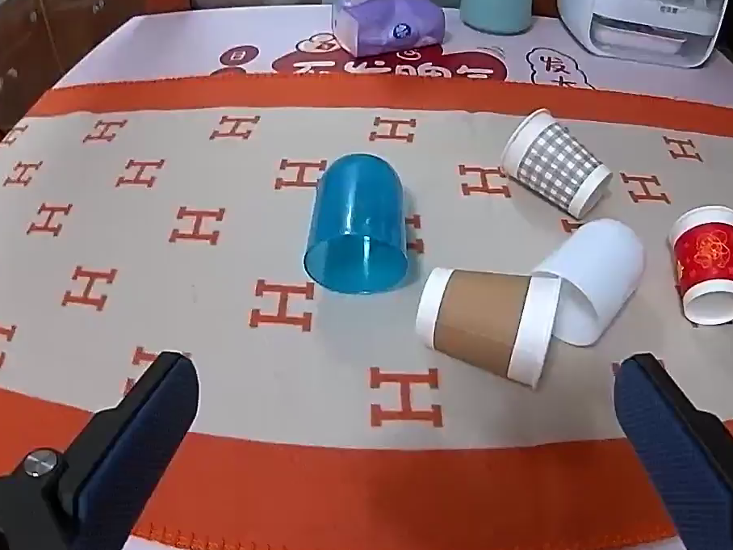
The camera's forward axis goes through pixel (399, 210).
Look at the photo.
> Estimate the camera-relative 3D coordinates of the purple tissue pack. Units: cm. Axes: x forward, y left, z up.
(62.7, 2.9, 25.6)
